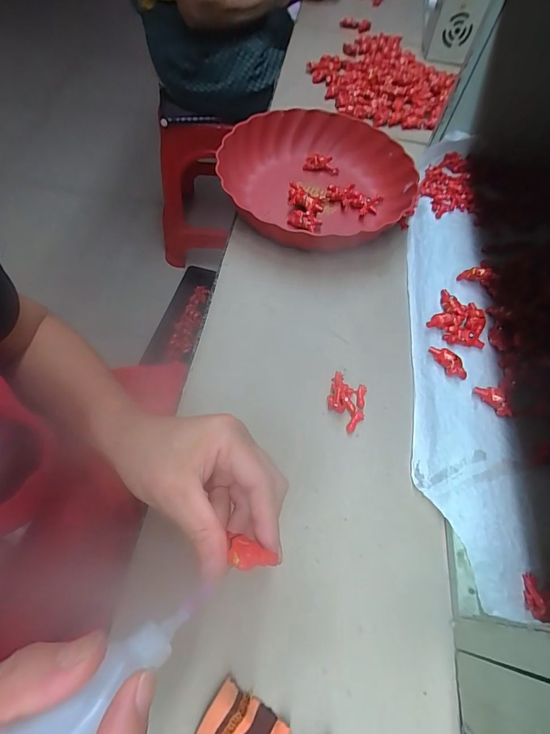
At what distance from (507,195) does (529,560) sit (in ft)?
1.396

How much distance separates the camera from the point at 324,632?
269 mm

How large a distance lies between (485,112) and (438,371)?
0.343 meters

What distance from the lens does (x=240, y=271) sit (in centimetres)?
42.8

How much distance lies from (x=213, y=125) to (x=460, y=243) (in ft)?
2.663

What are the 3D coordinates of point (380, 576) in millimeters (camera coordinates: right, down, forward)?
(82, 164, 287)

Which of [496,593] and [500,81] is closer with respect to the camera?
[496,593]

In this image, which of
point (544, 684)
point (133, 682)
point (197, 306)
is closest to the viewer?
point (133, 682)

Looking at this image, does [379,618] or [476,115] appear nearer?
[379,618]

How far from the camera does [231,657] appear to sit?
257 millimetres

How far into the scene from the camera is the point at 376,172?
0.508m

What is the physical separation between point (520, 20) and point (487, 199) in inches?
6.78

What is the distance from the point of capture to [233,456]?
0.213 meters

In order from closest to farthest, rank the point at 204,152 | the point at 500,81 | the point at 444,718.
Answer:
the point at 444,718, the point at 500,81, the point at 204,152

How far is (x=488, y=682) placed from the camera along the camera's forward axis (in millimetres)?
230

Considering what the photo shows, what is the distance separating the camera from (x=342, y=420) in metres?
0.346

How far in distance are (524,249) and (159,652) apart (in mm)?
514

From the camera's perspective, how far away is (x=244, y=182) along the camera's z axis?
0.490 meters

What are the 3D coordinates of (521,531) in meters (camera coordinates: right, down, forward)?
(0.198, 0.132, 0.294)

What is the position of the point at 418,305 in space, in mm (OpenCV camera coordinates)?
(161, -69, 411)

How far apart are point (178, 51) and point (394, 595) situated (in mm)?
1052

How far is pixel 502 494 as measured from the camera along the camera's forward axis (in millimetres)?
306

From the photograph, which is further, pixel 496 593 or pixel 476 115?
pixel 476 115
